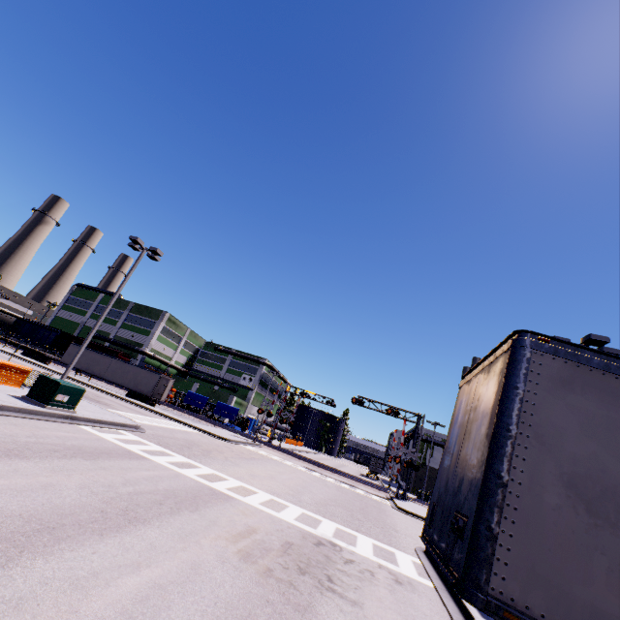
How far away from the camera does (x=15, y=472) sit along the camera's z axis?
21.8ft

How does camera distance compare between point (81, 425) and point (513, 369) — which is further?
point (81, 425)

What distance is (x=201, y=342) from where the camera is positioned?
237ft

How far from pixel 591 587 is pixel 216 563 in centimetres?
581

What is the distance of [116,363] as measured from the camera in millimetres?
37938

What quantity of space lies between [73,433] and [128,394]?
2775 centimetres

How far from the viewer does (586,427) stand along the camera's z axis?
324cm

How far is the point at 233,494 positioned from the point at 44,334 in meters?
62.5

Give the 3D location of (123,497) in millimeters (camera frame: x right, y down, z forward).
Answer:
(-4441, 4464, 7383)

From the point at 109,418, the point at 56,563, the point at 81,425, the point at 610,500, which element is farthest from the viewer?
the point at 109,418

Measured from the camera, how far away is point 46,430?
10625 millimetres

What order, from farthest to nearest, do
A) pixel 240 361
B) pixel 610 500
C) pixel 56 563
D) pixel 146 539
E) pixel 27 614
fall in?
1. pixel 240 361
2. pixel 146 539
3. pixel 56 563
4. pixel 27 614
5. pixel 610 500

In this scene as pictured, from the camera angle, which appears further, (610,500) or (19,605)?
(19,605)

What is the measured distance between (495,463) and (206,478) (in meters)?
11.9

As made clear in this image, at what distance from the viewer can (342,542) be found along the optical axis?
10.2 metres

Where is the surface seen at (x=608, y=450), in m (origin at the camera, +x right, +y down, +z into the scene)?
(3.01, 1.42, 3.12)

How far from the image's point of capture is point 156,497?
8.16 m

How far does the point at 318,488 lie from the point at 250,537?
13862mm

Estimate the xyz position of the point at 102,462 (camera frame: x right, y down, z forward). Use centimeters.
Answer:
(-630, 463, 940)

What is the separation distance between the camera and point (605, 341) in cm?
1250

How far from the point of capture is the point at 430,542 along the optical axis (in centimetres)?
444

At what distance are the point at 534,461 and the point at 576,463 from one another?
39cm

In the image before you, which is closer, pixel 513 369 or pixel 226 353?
pixel 513 369
